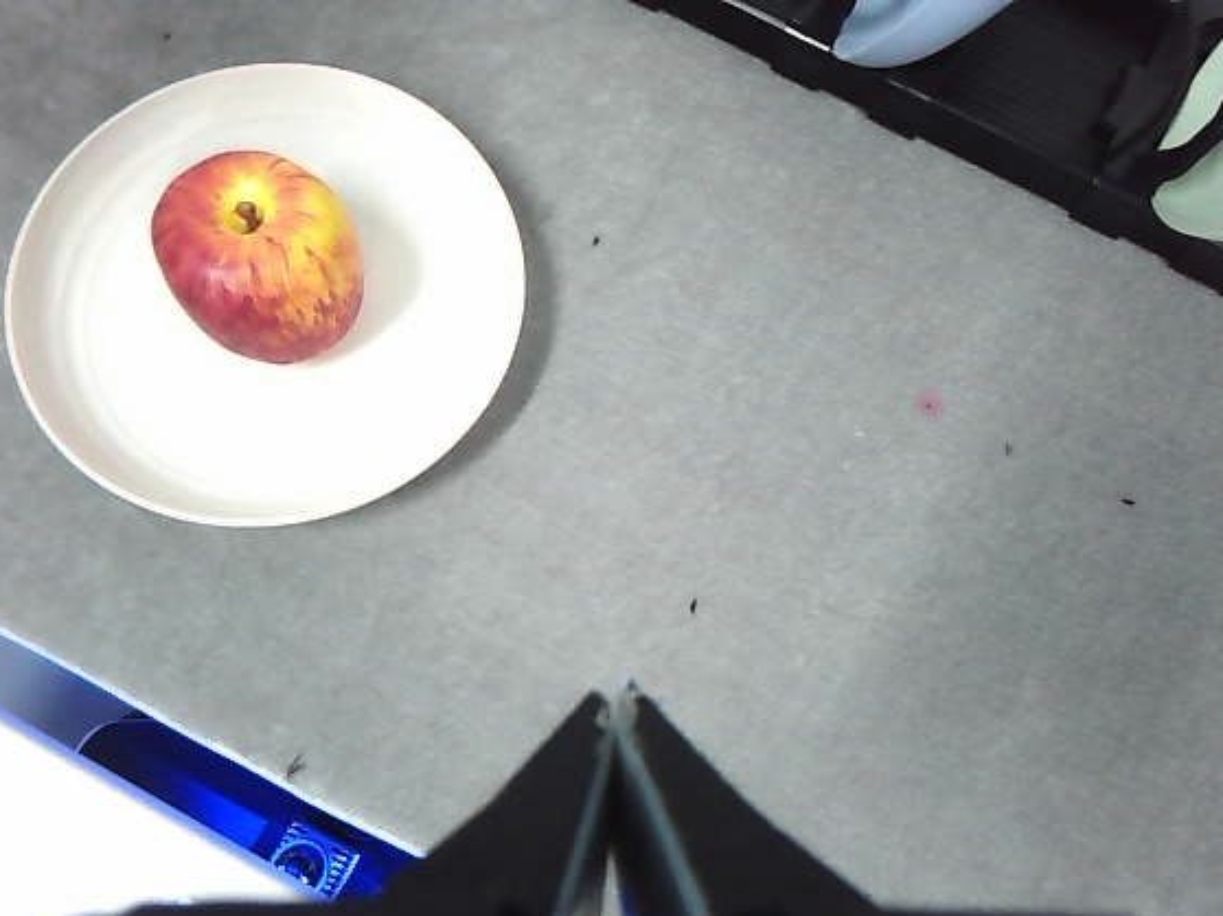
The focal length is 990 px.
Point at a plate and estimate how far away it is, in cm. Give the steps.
Position in the image: (211, 437)
Endpoints: (5, 294), (524, 294)
Apparent size = 524 - 5 = 519 px
True size: about 20.1 cm
Distance = focal length * true size / apparent size = 990 * 20.1 / 519 = 38.3 cm
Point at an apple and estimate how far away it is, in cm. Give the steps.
Position in the image: (255, 246)
Endpoints: (179, 297), (348, 213)
Apparent size = sqrt((348 - 179)^2 + (297 - 213)^2) = 189 px
True size: about 6.8 cm
Distance = focal length * true size / apparent size = 990 * 6.8 / 189 = 35.6 cm
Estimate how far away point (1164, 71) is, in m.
0.45
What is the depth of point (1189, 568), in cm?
40.6
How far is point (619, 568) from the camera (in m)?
0.40
